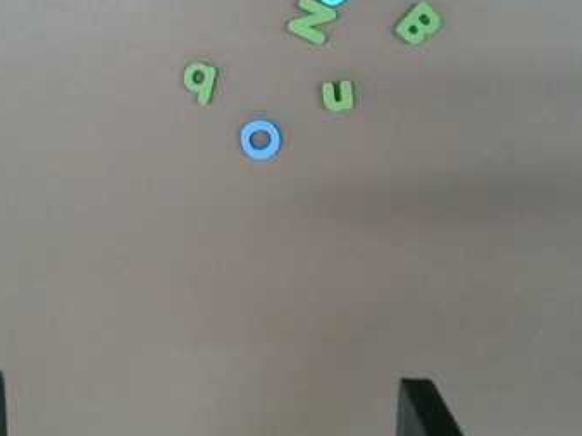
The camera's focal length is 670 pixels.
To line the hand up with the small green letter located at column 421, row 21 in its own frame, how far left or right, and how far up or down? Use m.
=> Move 0.153m to the right and 0.139m up.
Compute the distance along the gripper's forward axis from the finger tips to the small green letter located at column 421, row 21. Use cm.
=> 39.2cm along the approach axis.
